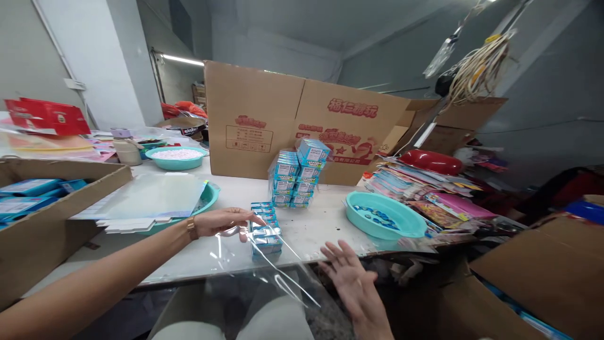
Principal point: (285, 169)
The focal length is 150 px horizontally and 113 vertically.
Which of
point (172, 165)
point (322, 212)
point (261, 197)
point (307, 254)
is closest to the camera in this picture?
point (307, 254)

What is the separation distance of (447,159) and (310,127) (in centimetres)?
72.7

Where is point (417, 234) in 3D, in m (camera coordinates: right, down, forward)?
(0.454, 0.296, 0.506)

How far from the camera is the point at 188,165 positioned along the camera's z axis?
2.987 ft

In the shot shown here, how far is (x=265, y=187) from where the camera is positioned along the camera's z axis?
0.825 metres

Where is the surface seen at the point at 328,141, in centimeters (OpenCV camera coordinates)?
(24.3, -21.2, 82.5)

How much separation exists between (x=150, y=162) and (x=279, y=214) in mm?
948

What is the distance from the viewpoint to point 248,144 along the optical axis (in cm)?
80.2

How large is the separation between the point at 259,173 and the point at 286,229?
1.505ft

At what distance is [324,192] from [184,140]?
1612 millimetres

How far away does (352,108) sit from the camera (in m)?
0.719

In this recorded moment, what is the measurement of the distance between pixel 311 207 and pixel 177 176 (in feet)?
2.057

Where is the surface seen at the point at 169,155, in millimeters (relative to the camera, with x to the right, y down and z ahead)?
(-765, -121, 973)

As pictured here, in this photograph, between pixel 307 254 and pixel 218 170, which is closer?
pixel 307 254

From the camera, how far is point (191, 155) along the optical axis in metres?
1.007

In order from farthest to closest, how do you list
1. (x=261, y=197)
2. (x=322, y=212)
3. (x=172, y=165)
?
(x=172, y=165)
(x=261, y=197)
(x=322, y=212)

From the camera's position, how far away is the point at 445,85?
31.03 inches

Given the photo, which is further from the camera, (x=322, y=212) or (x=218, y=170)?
(x=218, y=170)

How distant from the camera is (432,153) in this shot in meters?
0.777

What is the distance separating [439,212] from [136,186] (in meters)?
1.265

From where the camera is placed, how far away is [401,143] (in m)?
1.186

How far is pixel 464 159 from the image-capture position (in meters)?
2.057
